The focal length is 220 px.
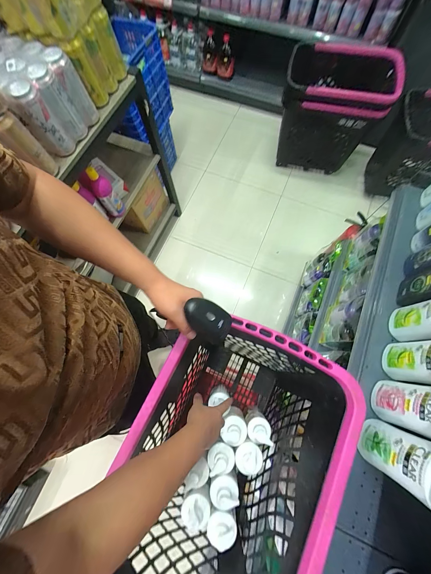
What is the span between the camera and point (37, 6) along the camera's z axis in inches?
21.06

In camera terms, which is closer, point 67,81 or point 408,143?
point 67,81

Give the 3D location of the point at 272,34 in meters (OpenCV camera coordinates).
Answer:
(0.353, -1.553, 1.379)

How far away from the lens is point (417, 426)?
0.393 meters

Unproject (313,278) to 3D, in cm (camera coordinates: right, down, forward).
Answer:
(48.0, -4.0, 110.4)

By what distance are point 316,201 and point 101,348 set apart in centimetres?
165.6

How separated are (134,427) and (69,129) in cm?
80.7

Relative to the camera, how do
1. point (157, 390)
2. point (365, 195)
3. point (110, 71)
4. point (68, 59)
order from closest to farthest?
point (157, 390), point (68, 59), point (110, 71), point (365, 195)

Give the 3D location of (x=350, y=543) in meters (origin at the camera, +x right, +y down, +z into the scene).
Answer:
(0.267, 0.509, 0.445)

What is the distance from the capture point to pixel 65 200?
33.7cm

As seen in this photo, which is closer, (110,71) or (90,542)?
(90,542)

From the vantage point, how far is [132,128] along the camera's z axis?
3.805 ft

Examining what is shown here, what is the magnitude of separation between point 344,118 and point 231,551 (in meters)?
1.774

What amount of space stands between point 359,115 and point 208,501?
171.3cm

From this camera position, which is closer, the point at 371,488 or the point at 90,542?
the point at 90,542

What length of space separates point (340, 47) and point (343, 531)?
185.1cm

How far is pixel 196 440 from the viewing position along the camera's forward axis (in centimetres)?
43.1

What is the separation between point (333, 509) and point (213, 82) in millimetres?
2443

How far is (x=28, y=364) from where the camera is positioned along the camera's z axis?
207 mm

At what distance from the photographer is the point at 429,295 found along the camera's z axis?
477 mm

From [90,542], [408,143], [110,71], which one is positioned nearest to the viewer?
[90,542]

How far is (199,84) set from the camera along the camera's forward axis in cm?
186.2

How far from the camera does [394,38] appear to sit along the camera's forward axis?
1.212 m
